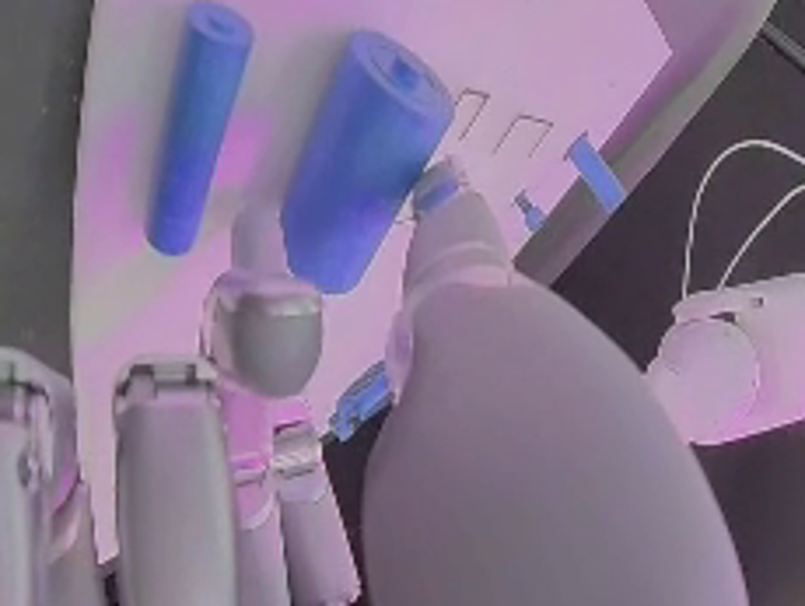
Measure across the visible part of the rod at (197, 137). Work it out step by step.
Real size ≈ 4.8 cm
Opposite edges: (176, 253), (222, 8)
Size in the image = √((222 − 176)² + (253 − 8)²) = 249 px
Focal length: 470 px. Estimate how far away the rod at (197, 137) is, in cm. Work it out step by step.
Distance from the camera = focal length × real size ÷ size in the image = 470 × 4.8 ÷ 249 = 9.1 cm
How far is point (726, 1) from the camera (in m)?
0.31
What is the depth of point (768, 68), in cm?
52.2
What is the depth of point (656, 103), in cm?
38.8
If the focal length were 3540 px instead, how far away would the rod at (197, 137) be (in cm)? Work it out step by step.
Distance from the camera = focal length × real size ÷ size in the image = 3540 × 4.8 ÷ 249 = 68.2 cm
